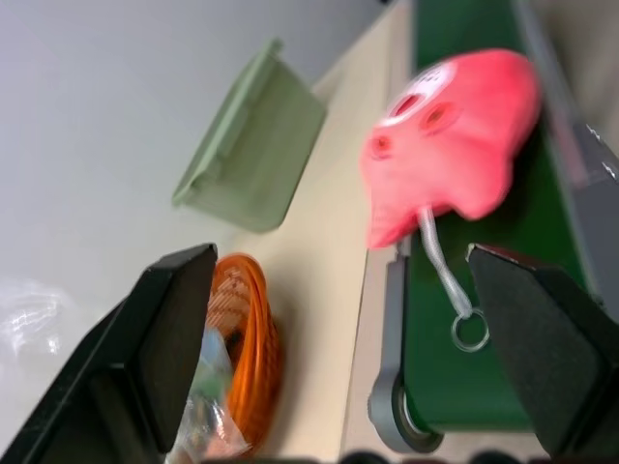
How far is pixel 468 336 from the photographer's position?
15.6cm

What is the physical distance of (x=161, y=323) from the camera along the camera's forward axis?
0.222 feet

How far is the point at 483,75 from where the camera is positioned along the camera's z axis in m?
0.188

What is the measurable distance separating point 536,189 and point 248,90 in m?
0.449

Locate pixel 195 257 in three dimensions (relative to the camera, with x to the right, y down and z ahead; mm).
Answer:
(-26, 6, 87)

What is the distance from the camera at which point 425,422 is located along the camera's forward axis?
6.31 inches

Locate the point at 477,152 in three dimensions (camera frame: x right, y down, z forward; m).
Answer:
(0.076, -0.037, 0.172)

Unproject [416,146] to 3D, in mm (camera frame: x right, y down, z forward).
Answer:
(55, -45, 196)

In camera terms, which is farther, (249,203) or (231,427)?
(249,203)

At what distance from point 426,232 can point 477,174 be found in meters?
0.042

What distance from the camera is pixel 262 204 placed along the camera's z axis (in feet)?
1.838

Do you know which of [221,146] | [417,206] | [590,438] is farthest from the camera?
[221,146]

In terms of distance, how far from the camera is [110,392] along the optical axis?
0.200 ft

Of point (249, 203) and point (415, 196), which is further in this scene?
point (249, 203)

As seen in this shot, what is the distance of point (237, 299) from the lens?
0.460 meters

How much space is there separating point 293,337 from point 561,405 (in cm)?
32.7

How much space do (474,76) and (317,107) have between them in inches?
18.25

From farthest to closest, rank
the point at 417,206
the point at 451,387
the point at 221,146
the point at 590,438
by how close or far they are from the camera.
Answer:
1. the point at 221,146
2. the point at 417,206
3. the point at 451,387
4. the point at 590,438

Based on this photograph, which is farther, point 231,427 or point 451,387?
point 231,427

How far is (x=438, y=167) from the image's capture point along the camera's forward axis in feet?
0.597

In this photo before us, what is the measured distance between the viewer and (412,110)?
0.213m

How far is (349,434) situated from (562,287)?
0.232 metres
